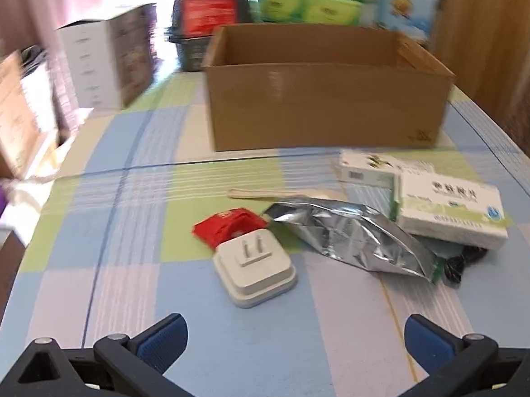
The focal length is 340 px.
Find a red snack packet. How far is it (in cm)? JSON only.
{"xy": [224, 226], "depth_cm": 33.4}
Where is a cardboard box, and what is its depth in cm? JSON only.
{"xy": [292, 85], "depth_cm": 38.8}
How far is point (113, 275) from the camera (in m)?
0.31
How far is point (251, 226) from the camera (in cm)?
34.5
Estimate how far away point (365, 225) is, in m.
0.30
